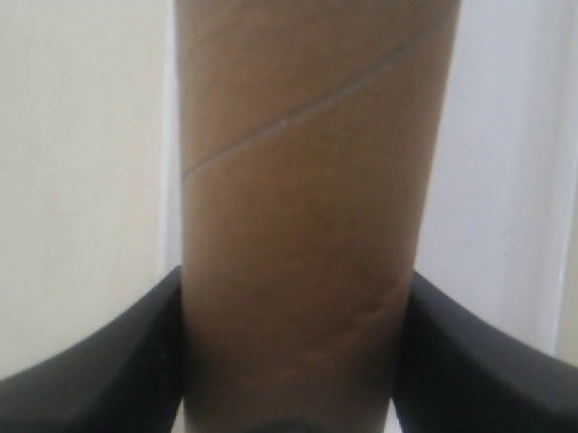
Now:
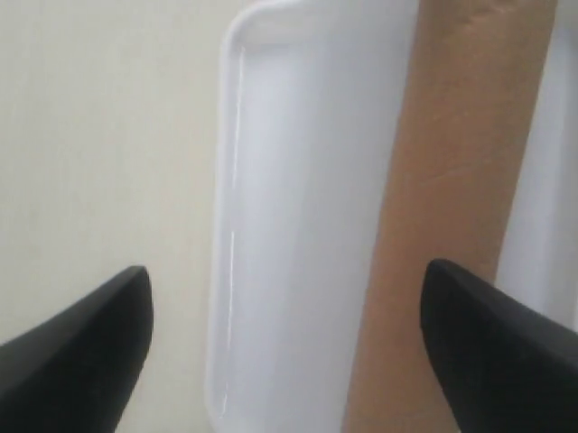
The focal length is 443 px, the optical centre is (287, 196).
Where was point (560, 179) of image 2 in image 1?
[536, 72]
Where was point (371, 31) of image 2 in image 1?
out of view
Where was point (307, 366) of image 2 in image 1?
hidden
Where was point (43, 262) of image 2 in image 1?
out of view
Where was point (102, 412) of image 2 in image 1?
on the gripper
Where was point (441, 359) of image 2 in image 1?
on the gripper
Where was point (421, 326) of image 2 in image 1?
on the gripper
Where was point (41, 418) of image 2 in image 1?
on the gripper
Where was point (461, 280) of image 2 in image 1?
on the gripper
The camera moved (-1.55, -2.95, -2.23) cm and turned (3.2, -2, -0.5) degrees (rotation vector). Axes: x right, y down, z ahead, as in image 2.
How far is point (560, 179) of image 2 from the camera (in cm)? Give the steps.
In image 1: (536, 72)
Lens distortion: small
Corrected for the turn = (536, 72) rotated by (-3.2, 2, 0.5) degrees = (554, 98)
Parallax in y = 98 - 179 = -81 px
Pixels from centre = 98 - 196 = -98 px
Depth = (focal length · move down - pixels from centre · move ahead) / parallax = (443 · (-2.95) - (-98) · (-2.23)) / (-81) = (-1306.85 - 218.54) / (-81) = -1525.39 / (-81) = 18.8 cm
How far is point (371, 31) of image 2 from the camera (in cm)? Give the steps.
In image 1: out of view, so can't triangulate
Depth by eye ≈ 23.1 cm
